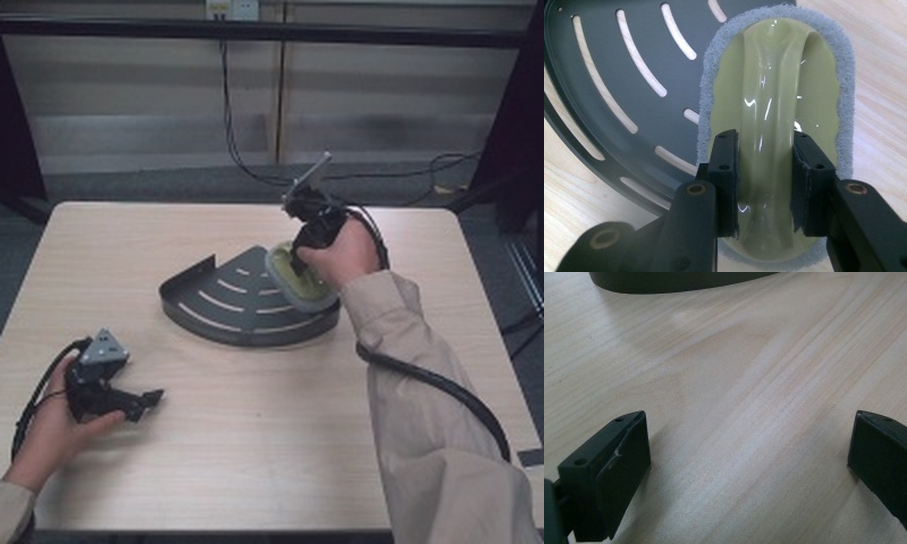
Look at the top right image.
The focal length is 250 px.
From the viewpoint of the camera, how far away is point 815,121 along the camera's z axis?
126mm

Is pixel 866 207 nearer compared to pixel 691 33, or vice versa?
pixel 866 207

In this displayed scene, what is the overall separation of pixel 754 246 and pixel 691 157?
0.408ft

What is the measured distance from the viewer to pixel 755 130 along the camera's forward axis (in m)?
0.094

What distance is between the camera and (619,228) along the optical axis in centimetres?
6.2

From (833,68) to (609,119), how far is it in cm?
18.7

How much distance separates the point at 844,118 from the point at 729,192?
0.268 ft

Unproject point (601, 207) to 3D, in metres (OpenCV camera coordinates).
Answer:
(-0.109, 0.064, 0.223)

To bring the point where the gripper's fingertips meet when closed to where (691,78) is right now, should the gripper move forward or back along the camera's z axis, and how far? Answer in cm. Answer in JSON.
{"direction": "forward", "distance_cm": 10.1}

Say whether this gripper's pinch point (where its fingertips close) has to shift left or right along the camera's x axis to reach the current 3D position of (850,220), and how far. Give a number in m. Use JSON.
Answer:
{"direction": "right", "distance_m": 0.017}

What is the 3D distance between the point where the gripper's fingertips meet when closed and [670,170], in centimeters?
12.2

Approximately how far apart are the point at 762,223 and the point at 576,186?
0.197m

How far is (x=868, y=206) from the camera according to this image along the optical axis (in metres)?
0.062

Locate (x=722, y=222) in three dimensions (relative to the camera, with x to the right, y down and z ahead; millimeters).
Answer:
(-1, 29, 82)

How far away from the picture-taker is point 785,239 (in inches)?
3.77

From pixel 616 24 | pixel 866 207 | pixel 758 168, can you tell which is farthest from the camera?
pixel 616 24

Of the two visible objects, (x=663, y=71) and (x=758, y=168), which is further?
(x=663, y=71)

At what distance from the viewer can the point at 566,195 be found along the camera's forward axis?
228 millimetres

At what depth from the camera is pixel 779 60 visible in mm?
94

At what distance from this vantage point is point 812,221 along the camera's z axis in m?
0.080

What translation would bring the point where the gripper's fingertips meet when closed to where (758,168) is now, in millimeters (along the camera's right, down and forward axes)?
(-3, 6, -18)

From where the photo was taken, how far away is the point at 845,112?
0.125 metres

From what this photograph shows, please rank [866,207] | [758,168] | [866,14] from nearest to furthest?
[866,207] → [758,168] → [866,14]

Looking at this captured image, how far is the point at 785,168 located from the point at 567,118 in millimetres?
216

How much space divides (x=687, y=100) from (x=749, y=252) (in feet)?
0.473

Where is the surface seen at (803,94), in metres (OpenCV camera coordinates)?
(0.040, -0.021, 0.124)

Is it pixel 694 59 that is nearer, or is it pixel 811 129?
pixel 811 129
